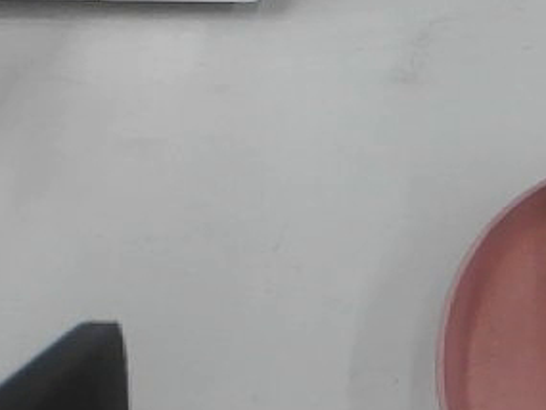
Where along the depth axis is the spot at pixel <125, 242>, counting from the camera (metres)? 0.461
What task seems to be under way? Unclear; nothing is visibly being handled.
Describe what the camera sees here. The view is mostly an empty, pale grey-white surface with a few faint marks. Part of a round pink dish or plate comes in at the right edge, and a dark angular shape, probably part of the gripper, is in the bottom left corner. A bit of something dark with a light edge shows at the top left.
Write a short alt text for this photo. A mostly bare light-coloured surface with a few objects only partly in view at the edges.
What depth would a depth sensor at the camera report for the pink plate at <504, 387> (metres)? 0.379
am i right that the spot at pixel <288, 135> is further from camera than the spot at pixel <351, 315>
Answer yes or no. Yes
